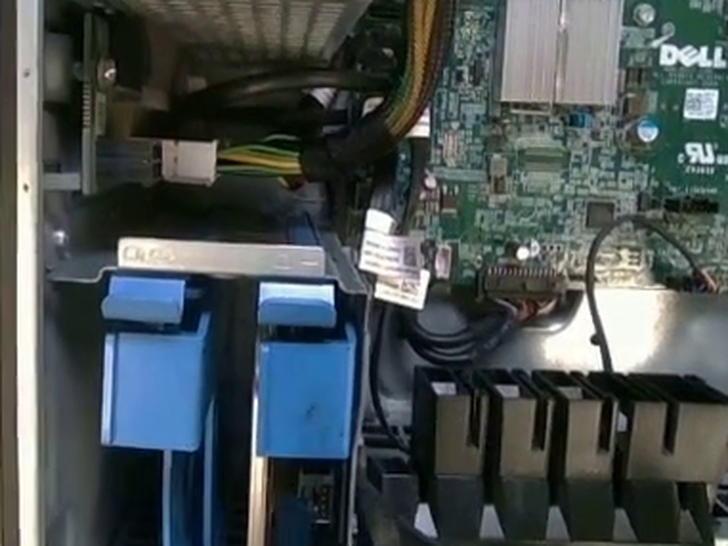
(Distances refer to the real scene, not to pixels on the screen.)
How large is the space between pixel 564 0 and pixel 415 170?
100 millimetres

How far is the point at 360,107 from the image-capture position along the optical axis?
10.42 inches

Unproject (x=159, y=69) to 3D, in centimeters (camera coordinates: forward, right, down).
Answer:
(19.4, -5.5, -5.4)

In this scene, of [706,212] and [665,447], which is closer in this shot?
[665,447]

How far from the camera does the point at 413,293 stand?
0.797 feet

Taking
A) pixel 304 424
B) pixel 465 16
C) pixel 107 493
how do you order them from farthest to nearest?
pixel 465 16 → pixel 107 493 → pixel 304 424

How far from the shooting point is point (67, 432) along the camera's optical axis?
0.573 ft

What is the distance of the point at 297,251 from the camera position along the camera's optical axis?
0.159 metres

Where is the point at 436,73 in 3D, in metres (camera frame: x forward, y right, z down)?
(0.215, 0.020, -0.057)

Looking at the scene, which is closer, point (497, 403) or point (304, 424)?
point (304, 424)

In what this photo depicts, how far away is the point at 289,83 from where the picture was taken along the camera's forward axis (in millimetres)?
204

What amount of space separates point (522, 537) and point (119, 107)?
171 mm

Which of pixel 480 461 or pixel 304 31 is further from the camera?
pixel 480 461

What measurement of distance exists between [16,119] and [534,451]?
17.9 centimetres

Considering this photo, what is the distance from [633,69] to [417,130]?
108 mm

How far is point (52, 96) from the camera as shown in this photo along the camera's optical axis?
0.141 meters

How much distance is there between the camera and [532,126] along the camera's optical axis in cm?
29.6

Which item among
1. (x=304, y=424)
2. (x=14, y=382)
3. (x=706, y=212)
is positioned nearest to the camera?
(x=14, y=382)

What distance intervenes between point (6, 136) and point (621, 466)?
20.3 cm

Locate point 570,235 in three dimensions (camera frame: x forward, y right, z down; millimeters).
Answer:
(306, 80, -15)

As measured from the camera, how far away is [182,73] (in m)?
0.236

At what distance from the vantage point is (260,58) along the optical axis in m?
0.249

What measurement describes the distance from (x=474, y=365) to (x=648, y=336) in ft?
0.244
